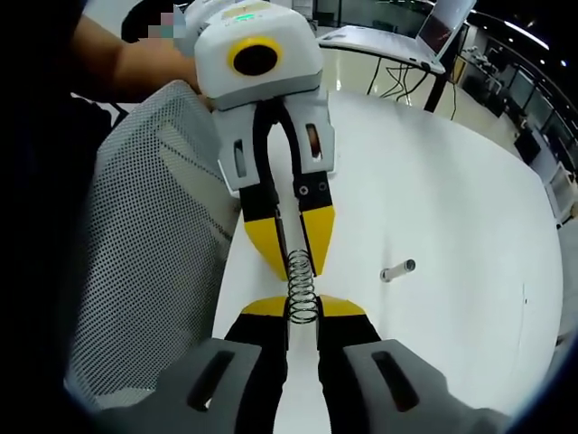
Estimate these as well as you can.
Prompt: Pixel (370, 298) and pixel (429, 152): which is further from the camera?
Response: pixel (429, 152)

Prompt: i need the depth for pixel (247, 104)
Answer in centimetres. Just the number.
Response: 11.1

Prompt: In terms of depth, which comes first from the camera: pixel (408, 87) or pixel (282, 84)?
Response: pixel (282, 84)

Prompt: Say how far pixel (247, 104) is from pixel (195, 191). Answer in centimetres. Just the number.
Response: 13.0

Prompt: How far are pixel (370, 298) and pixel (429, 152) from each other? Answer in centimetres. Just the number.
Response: 30.0

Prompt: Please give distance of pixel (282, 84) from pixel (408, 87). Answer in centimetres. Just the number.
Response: 86.8

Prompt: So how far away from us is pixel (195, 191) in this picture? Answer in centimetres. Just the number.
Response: 19.9

